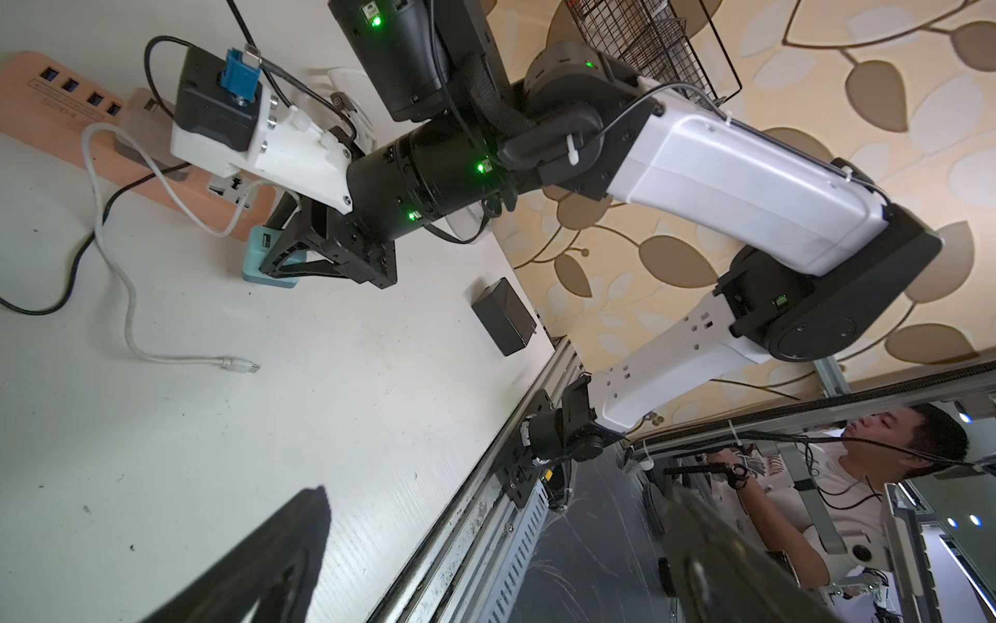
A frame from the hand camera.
Question: Determine if the teal charger block at pixel (264,236) sits right or left of the black box at pixel (506,319) in the picture.
Answer: Left

Question: The gripper's maximum opening is 10 centimetres. Is the black box at pixel (506,319) too wide to go between the fingers? Reply YES or NO.
Answer: NO

Question: What is the depth of the teal charger block at pixel (264,236) relative to the black box at pixel (506,319), as seen from the camera: farther or closer?
Answer: Closer

